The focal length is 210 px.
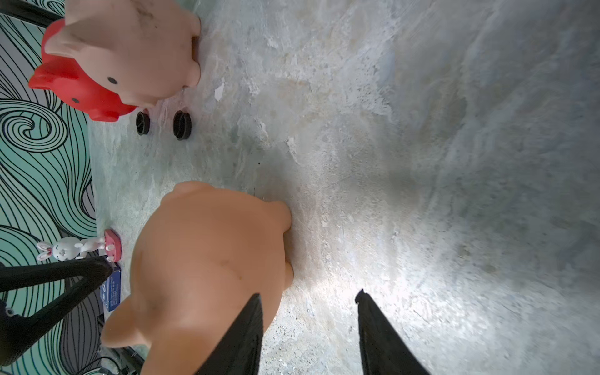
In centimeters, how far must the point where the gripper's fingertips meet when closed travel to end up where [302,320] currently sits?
11.3

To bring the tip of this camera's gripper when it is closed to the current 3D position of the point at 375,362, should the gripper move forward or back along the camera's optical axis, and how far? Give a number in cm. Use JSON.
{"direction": "back", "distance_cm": 2.4}

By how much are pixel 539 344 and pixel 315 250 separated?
136 mm

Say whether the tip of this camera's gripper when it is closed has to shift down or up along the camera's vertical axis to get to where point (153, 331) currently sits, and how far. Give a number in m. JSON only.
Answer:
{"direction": "down", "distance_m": 0.028}

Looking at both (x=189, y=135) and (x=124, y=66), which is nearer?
(x=124, y=66)

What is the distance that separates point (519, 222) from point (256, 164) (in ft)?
0.640

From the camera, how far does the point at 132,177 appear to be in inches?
14.94

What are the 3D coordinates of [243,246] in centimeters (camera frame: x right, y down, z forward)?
(-4.1, 3.8, 13.9)

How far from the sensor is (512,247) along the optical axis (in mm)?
114

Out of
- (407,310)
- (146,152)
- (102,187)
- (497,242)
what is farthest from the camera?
(102,187)

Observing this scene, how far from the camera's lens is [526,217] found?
11.1cm

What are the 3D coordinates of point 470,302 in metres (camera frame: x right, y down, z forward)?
(0.098, 0.065, 0.125)

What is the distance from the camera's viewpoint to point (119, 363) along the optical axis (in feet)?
1.448

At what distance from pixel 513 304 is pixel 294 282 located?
148 mm

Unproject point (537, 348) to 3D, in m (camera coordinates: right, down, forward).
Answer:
(0.122, 0.081, 0.111)

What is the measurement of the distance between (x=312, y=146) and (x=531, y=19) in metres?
0.137

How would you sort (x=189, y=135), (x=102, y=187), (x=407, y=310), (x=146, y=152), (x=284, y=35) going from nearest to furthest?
1. (x=407, y=310)
2. (x=284, y=35)
3. (x=189, y=135)
4. (x=146, y=152)
5. (x=102, y=187)

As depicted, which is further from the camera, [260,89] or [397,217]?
[260,89]

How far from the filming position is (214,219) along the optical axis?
0.443 feet

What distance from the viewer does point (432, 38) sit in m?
0.129

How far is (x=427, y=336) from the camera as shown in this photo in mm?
138

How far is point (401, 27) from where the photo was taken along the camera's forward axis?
0.138 m

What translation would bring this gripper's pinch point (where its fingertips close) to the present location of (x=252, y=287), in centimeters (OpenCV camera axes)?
(-3.5, 1.2, 4.3)

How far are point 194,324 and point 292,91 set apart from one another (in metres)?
0.173

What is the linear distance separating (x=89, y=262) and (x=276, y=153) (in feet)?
0.532

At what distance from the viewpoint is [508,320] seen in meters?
0.117
